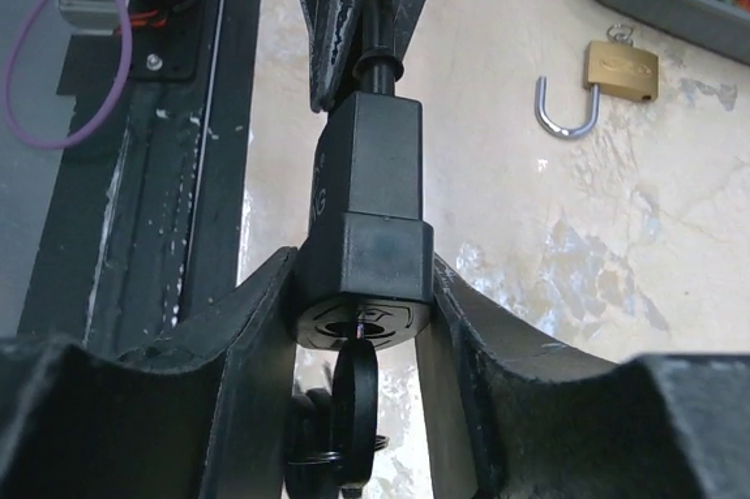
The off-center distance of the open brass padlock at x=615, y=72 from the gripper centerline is 9 in to the right.
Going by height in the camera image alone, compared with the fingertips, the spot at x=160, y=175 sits higher.
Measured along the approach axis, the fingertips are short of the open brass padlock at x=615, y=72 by 12 in.
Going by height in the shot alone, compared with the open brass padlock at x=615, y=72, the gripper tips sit lower.
